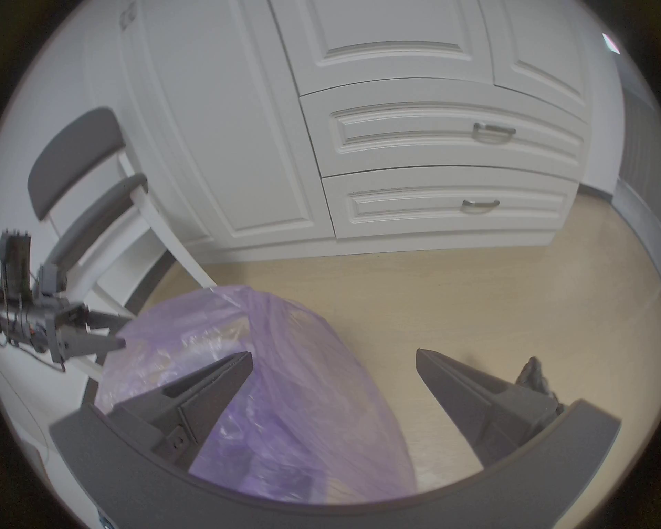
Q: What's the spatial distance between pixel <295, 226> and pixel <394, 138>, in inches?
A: 13.4in
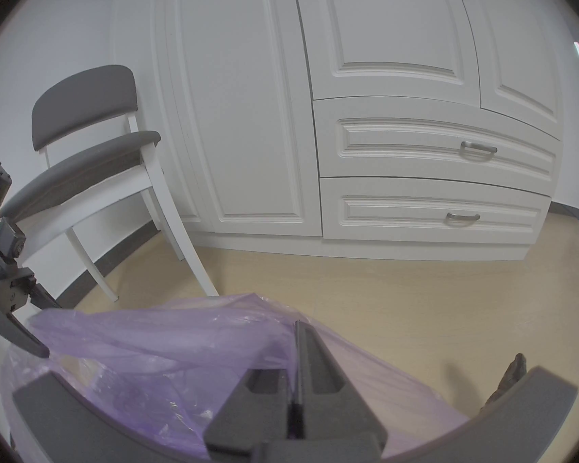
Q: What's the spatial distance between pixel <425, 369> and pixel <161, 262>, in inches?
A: 37.3in
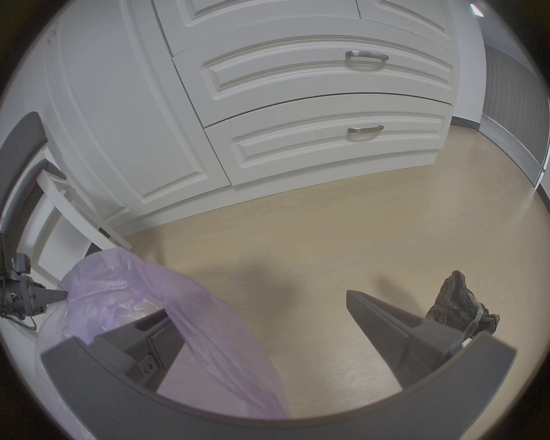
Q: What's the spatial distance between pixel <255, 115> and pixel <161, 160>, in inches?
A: 11.2in
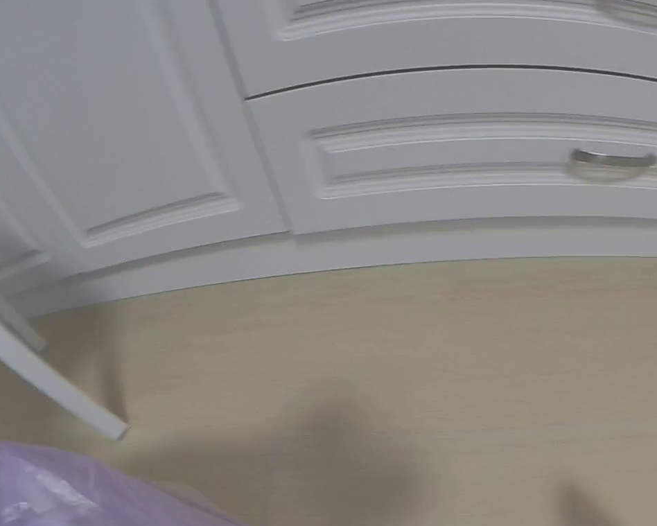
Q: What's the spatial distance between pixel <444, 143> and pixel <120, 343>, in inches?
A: 22.4in
